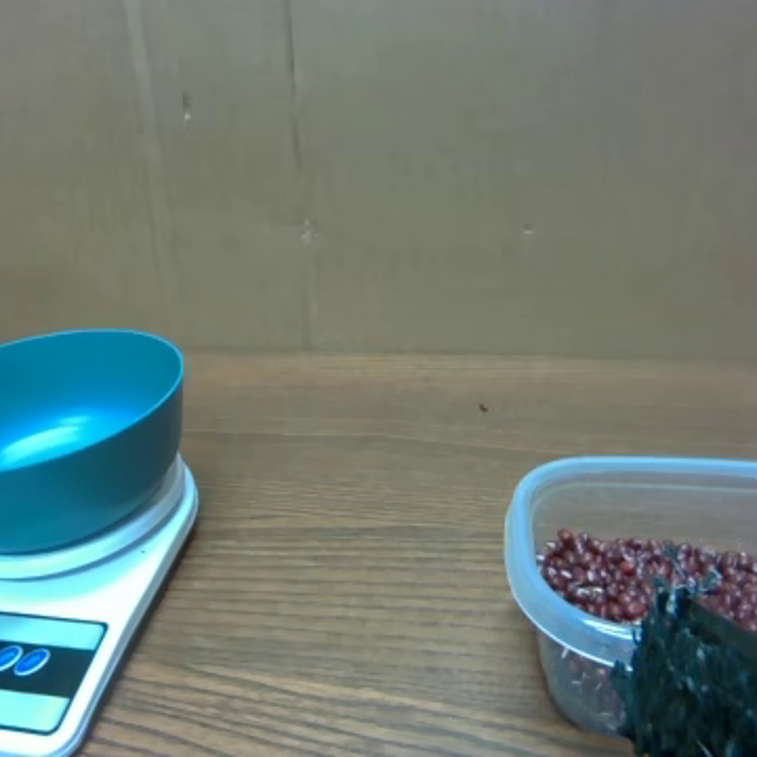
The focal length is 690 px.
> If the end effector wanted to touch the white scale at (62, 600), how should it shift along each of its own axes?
12.5 cm to the left / 17.0 cm down / 18.7 cm forward
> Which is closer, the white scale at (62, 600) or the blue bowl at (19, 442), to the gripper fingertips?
the white scale
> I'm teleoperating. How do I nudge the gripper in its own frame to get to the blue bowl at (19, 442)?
18.8 cm to the left / 14.8 cm down / 30.4 cm forward
